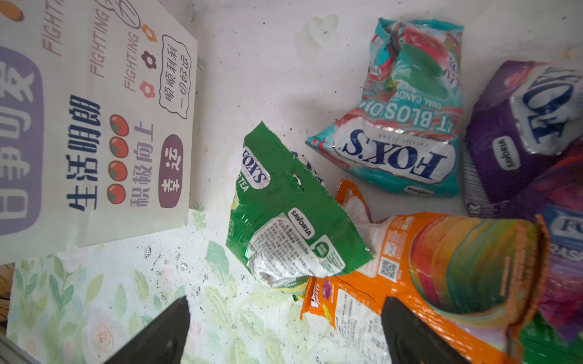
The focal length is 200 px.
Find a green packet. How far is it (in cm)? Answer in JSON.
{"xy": [294, 238], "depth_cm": 13.3}
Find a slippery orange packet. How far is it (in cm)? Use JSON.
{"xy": [462, 268], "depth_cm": 11.3}
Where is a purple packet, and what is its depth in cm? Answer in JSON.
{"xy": [525, 123], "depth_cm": 13.3}
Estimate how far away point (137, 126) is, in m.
0.19
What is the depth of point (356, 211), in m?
0.18
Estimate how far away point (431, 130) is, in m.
0.14
